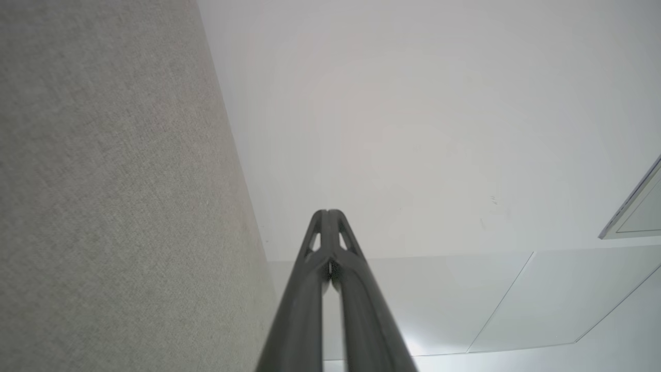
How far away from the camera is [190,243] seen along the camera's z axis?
250mm

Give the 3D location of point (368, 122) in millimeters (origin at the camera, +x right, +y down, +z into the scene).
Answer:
(87, -113, 526)

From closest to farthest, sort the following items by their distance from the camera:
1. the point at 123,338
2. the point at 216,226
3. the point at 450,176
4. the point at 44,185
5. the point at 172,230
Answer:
the point at 44,185
the point at 123,338
the point at 172,230
the point at 216,226
the point at 450,176

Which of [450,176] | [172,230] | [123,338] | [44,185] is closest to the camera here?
[44,185]

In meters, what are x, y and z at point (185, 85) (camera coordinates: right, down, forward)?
(-0.146, -0.094, 0.258)

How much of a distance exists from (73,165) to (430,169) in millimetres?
582

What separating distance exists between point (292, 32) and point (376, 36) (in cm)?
15.0

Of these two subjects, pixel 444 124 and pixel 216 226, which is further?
pixel 444 124

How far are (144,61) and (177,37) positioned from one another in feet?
0.233

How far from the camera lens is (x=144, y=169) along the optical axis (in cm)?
19.2

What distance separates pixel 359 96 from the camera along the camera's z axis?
1.629ft

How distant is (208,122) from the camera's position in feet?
1.010

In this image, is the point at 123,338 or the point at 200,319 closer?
the point at 123,338

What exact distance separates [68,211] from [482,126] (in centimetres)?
61.0

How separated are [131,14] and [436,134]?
51.5 centimetres

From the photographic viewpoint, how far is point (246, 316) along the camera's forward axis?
1.303 feet

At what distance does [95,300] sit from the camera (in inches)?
5.88

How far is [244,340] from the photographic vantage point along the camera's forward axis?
38.6 cm

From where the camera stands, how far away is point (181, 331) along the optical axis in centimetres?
22.9

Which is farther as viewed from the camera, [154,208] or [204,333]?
[204,333]

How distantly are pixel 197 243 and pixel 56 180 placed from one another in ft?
0.487

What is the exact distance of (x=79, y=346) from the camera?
139 mm

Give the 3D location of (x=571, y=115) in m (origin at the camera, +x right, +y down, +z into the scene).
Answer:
(0.496, -0.124, 0.488)
